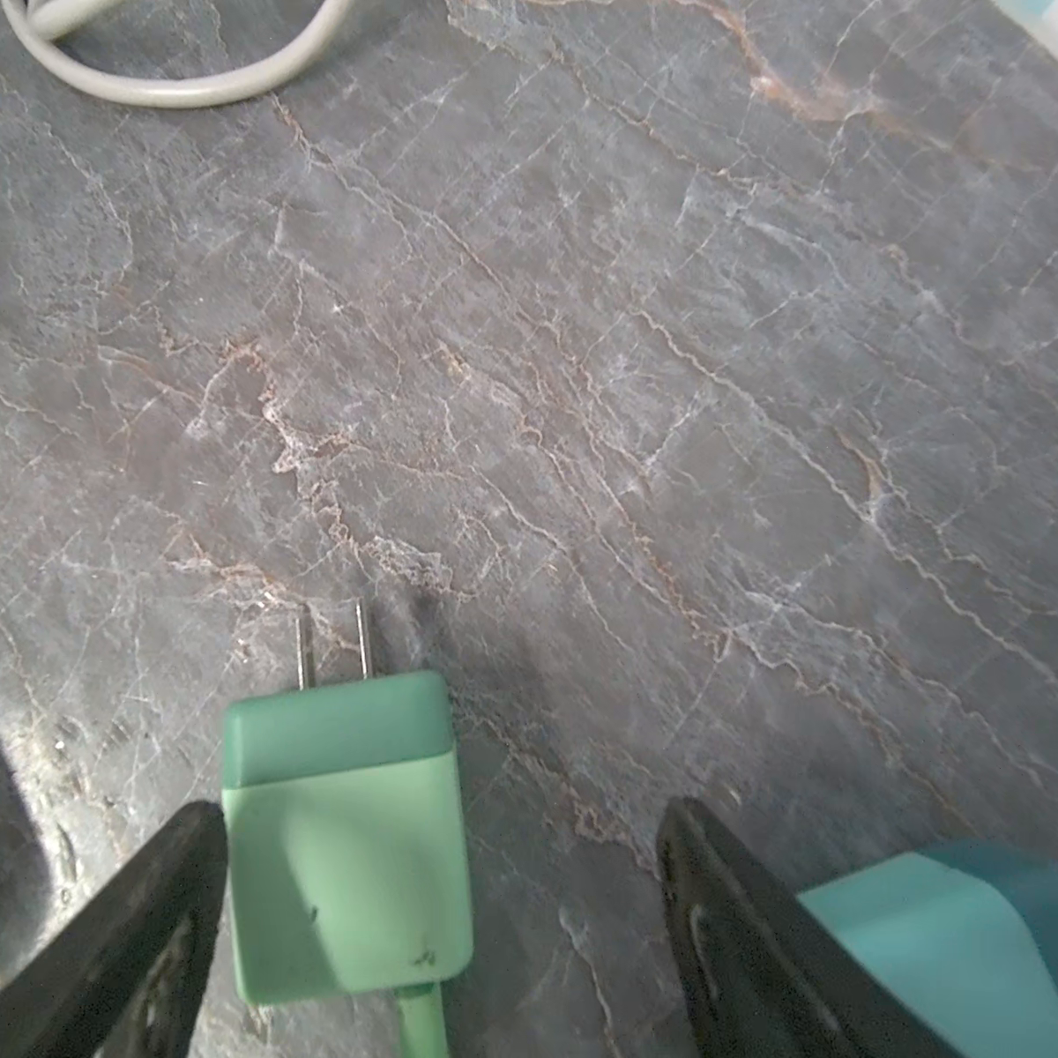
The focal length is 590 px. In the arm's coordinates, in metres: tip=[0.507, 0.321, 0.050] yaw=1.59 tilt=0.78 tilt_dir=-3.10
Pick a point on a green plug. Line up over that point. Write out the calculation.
Green plug: at (344, 826)
Going straight down, the gripper lands at: (436, 835)
Error right in the image ≈ -0.016 m
Error up in the image ≈ 0.001 m
Image right, in the arm's axes = (cos(yaw), sin(yaw)) = (cos(1.59), sin(1.59)) = (-0.019, 1.000)
Image up, in the arm's axes = (-sin(yaw), cos(yaw)) = (-1.000, -0.019)
Move = error right · image right + error up · image up = -0.016 · (-0.019, 1.000) + 0.001 · (-1.000, -0.019) = (-0.001, -0.016) m
Target = tip + move = (0.507, 0.321) + (-0.001, -0.016) = (0.506, 0.305) m
Distance to move = √((-0.001)² + (-0.016)²) = 0.016 m
Lined up before the move (within 0.02 m)? 0.016 < 0.02, so yes
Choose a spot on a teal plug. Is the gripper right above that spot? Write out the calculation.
Teal plug: at (965, 945)
Going straight down, the gripper lands at: (436, 835)
Error right in the image ≈ 0.085 m
Error up in the image ≈ -0.016 m
Image right, in the arm's axes = (cos(yaw), sin(yaw)) = (cos(1.59), sin(1.59)) = (-0.019, 1.000)
Image up, in the arm's axes = (-sin(yaw), cos(yaw)) = (-1.000, -0.019)
Move = error right · image right + error up · image up = 0.085 · (-0.019, 1.000) + (-0.016) · (-1.000, -0.019) = (0.014, 0.085) m
Target = tip + move = (0.507, 0.321) + (0.014, 0.085) = (0.521, 0.406) m
Distance to move = √(0.014² + 0.085²) = 0.086 m
Lined up (within 0.02 m)? 0.086 ≥ 0.02, so no
